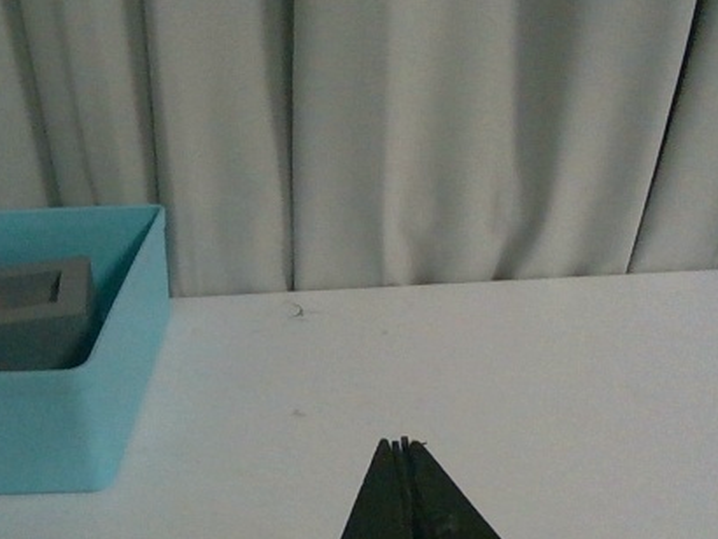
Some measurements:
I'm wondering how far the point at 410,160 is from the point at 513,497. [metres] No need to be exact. 0.29
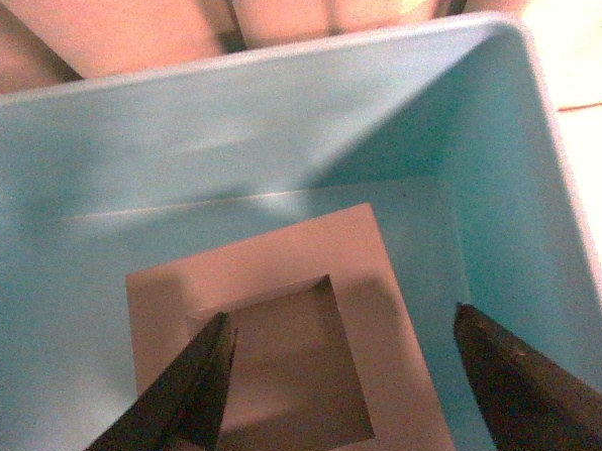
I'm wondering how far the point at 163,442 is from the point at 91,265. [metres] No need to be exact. 0.21
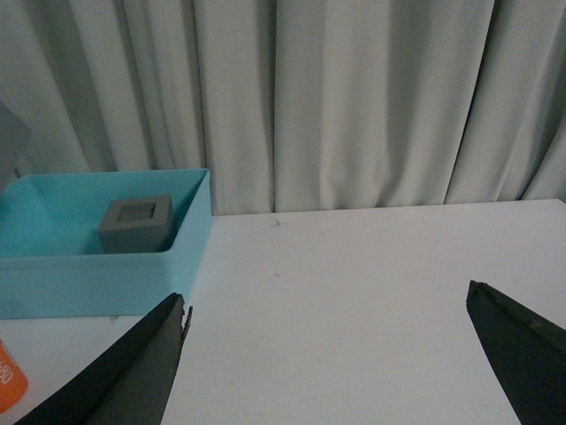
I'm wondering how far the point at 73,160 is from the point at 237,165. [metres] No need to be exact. 0.27
